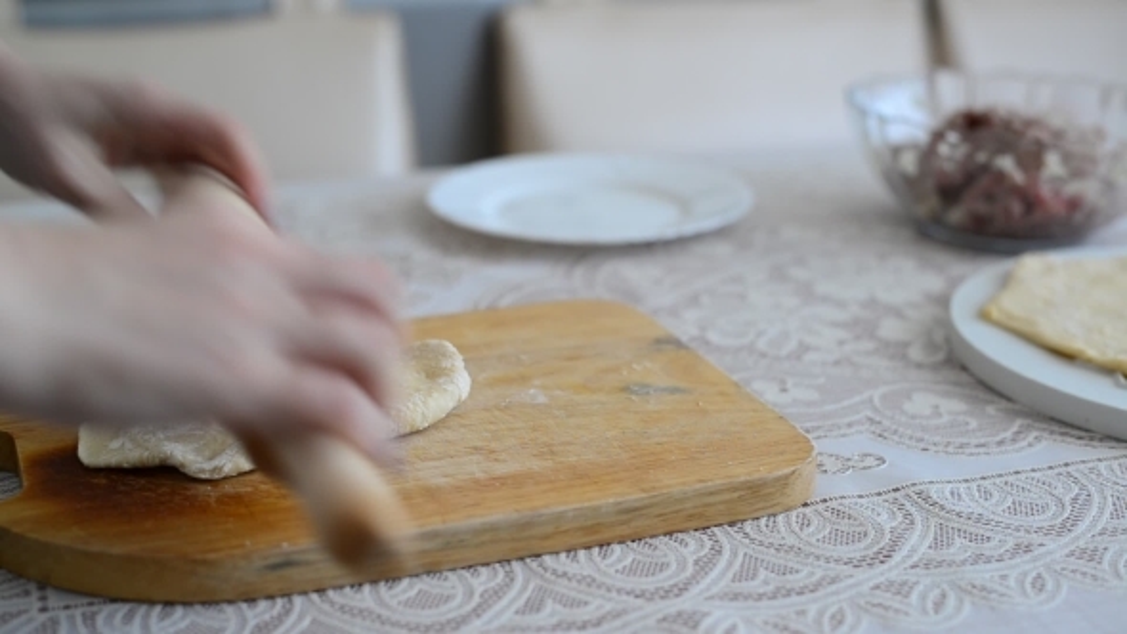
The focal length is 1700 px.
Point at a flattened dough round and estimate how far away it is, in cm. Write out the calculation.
Pixel: (228, 455)
Edge pixels: (83, 463), (468, 379)
Apparent size = sqrt((468 - 83)**2 + (463 - 379)**2) = 394 px
Physical size ~ 19.1 cm
Depth = focal length * physical size / apparent size = 1700 * 19.1 / 394 = 82.4 cm
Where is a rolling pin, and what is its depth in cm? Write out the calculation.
Pixel: (312, 453)
Edge pixels: (186, 167), (373, 560)
Apparent size = sqrt((373 - 186)**2 + (560 - 167)**2) = 435 px
Physical size ~ 15.9 cm
Depth = focal length * physical size / apparent size = 1700 * 15.9 / 435 = 62.1 cm
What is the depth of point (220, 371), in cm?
61.3
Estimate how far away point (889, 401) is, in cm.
95.6
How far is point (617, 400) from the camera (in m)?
0.907
